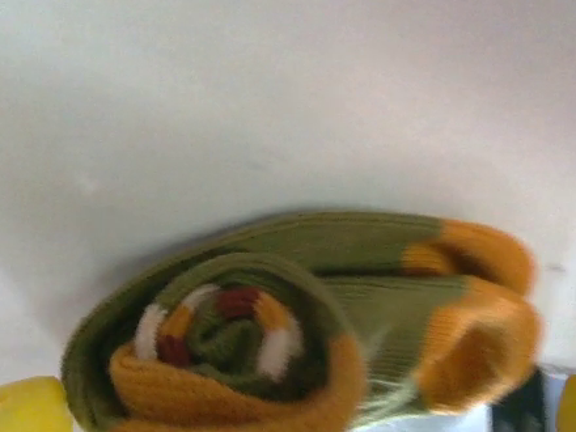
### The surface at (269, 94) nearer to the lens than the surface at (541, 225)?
yes

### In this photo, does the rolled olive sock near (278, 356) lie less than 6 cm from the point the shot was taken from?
no

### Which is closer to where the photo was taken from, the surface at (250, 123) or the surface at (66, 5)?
Should be the surface at (66, 5).

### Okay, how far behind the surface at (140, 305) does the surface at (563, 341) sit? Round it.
Roughly 7 cm.

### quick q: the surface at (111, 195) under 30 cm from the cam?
yes

